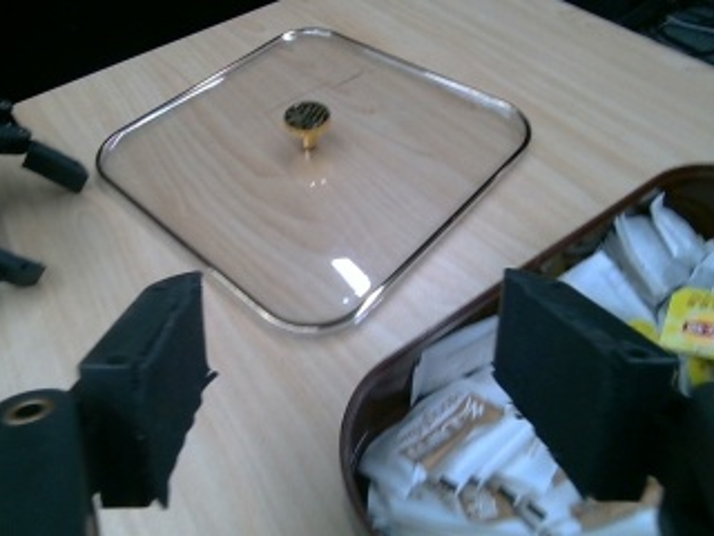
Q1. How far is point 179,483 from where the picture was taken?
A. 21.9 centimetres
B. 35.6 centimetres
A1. A.

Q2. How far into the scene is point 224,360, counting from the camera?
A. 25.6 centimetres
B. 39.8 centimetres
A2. A.

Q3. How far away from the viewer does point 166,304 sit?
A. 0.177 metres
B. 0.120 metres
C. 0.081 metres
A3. C.

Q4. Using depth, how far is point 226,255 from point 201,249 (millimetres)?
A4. 17 millimetres

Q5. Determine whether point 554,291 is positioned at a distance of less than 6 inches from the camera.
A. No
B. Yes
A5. B.

